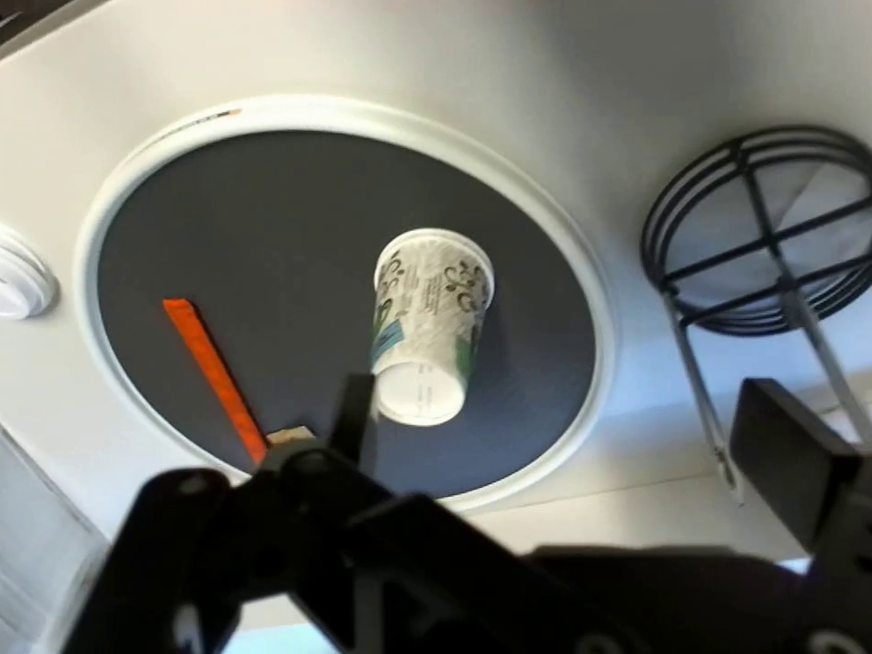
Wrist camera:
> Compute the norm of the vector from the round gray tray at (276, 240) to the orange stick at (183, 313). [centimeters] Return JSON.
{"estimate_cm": 11.9}
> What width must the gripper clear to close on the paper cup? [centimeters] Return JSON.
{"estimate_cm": 7.1}
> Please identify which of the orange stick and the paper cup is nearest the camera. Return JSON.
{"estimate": "paper cup"}
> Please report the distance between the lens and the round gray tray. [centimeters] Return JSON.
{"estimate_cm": 50.3}
